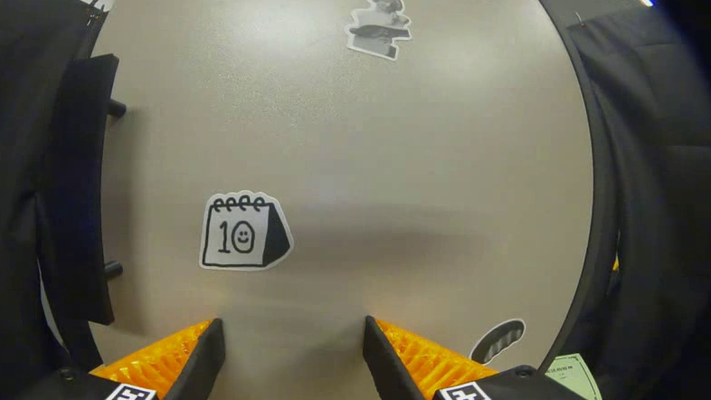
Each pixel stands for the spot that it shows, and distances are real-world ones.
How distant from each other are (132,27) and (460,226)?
23.8 cm

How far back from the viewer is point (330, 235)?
0.138m

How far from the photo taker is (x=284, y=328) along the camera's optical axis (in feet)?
0.442

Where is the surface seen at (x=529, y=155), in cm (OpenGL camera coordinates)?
(12.1, 3.4, -17.0)

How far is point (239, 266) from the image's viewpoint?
0.127 meters

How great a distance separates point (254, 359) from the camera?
0.433 feet

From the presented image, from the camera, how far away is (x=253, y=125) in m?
0.125

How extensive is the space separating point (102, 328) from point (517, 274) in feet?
0.892

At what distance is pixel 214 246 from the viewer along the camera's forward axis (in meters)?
0.123

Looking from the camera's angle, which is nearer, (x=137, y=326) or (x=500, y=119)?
(x=137, y=326)

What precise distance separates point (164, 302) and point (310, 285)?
79mm

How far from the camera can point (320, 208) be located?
0.445 feet

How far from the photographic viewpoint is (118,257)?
0.362 ft

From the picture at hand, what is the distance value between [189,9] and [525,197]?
0.806 feet

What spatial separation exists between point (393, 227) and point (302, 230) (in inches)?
1.82

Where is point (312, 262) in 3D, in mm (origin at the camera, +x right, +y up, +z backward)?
(-20, -35, -136)

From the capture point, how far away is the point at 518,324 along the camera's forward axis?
178 millimetres

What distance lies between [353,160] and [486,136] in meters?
0.087

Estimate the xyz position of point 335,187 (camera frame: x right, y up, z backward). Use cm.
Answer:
(-0.9, 0.7, -13.7)
